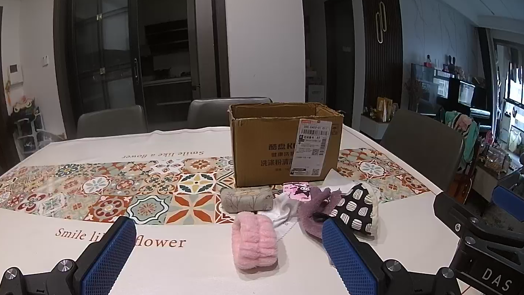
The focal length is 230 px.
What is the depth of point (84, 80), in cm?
166.7
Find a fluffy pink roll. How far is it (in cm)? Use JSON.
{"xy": [254, 246], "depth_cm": 26.5}
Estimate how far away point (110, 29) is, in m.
1.50
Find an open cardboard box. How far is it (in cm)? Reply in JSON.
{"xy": [285, 143], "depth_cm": 43.6}
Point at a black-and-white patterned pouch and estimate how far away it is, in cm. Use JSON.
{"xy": [356, 209], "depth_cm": 31.5}
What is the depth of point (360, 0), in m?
1.95
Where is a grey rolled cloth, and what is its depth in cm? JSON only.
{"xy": [246, 200], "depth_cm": 38.8}
